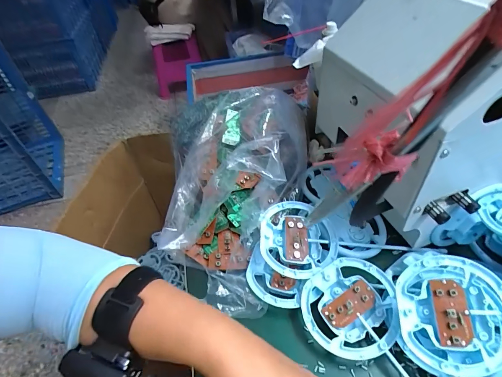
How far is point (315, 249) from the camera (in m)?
0.394
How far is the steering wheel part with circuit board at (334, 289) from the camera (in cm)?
35.2
